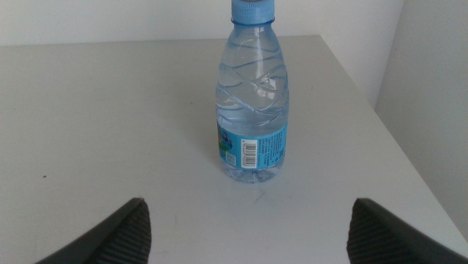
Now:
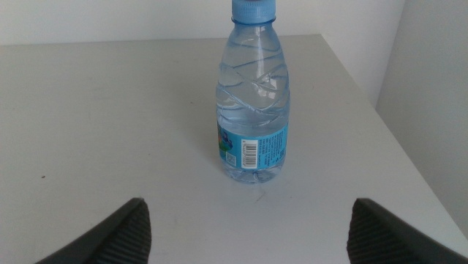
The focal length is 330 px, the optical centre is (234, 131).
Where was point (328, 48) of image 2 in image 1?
[327, 49]
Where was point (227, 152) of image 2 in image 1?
[226, 152]
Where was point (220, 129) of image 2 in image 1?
[220, 129]
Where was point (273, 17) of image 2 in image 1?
[272, 18]
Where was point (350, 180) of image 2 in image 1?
[349, 179]
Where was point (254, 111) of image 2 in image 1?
[253, 111]
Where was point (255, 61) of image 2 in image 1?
[254, 62]
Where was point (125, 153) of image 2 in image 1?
[125, 153]
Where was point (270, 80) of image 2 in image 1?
[269, 80]
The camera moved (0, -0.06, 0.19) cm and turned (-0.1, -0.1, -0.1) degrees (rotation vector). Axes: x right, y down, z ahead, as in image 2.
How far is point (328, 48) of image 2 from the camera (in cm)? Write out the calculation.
Same point in image 1: (327, 49)
Lens distortion: small
With the camera's turn undone = (327, 49) rotated by (0.1, 0.1, 0.1) degrees = (328, 49)
Parallax in y = 49 - 48 = 1 px, too small to triangulate
Depth by eye ≈ 58.8 cm
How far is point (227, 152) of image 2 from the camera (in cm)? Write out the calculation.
Same point in image 1: (226, 152)
Lens distortion: small
With the camera's turn undone = (226, 152) rotated by (0.1, 0.1, 0.1) degrees = (227, 151)
Parallax in y = 151 - 152 = -1 px, too small to triangulate
Depth by eye ≈ 30.1 cm
